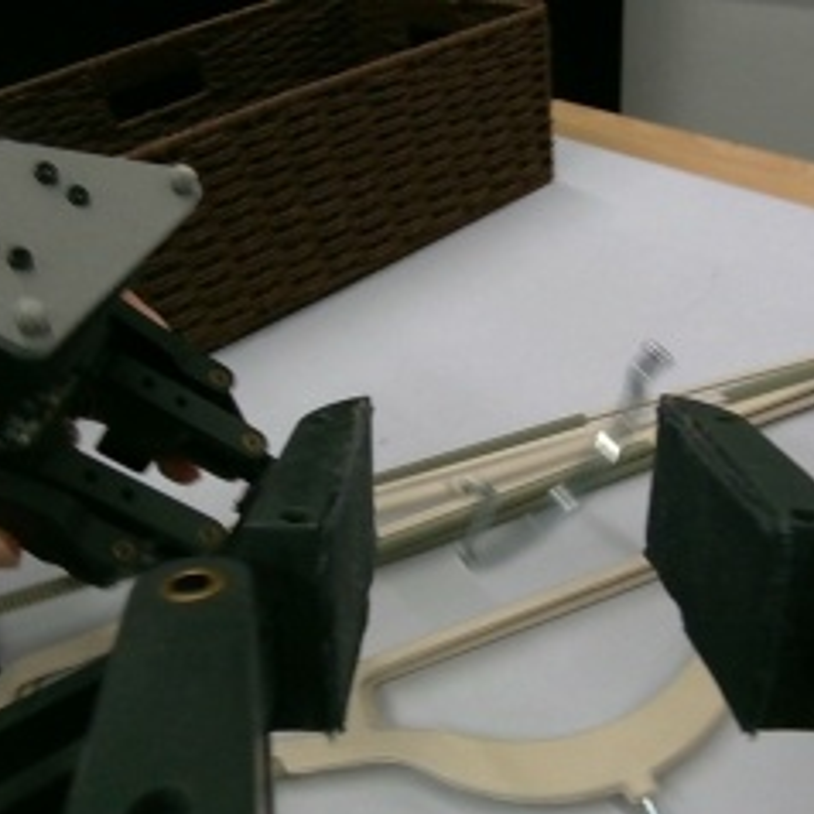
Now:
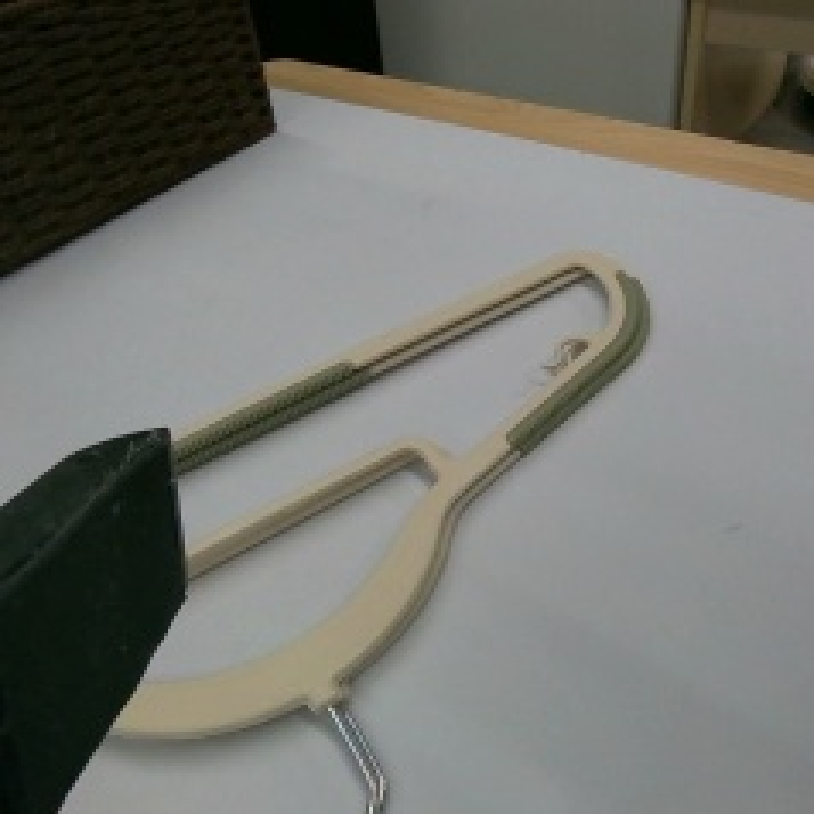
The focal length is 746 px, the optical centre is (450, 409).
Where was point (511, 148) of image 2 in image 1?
[805, 218]
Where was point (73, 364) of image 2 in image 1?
[373, 402]
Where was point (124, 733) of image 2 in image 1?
[440, 786]
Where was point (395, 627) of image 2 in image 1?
[702, 736]
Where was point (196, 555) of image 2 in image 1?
[503, 621]
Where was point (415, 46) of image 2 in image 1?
[656, 72]
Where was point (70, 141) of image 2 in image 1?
[380, 189]
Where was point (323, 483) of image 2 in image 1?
[623, 567]
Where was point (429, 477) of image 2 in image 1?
hidden
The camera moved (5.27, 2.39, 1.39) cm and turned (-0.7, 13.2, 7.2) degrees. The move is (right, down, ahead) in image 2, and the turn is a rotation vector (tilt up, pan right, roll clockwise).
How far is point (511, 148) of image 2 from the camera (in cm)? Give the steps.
Match in image 1: (805, 218)
Lens distortion: small
Without the rotation = (805, 218) rotated by (0.7, -13.2, -7.2) degrees = (589, 193)
Disparity in x = 589 - 511 = 78 px
Pixels from centre = 589 - 450 = 139 px
Depth = (focal length * move right - pixels from centre * move ahead) / disparity = (746 * 5.27 - 139 * 1.39) / 78 = (3931.42 - 193.21) / 78 = 3738.21 / 78 = 47.9 cm
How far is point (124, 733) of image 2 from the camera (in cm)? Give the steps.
Match in image 1: (440, 786)
Lens distortion: small
Without the rotation = (440, 786) rotated by (0.7, -13.2, -7.2) degrees = (314, 792)
Disparity in x = 314 - 124 = 190 px
Pixels from centre = 314 - 450 = -136 px
Depth = (focal length * move right - pixels from centre * move ahead) / disparity = (746 * 5.27 - (-136) * 1.39) / 190 = (3931.42 - (-189.04)) / 190 = 4120.46 / 190 = 21.7 cm
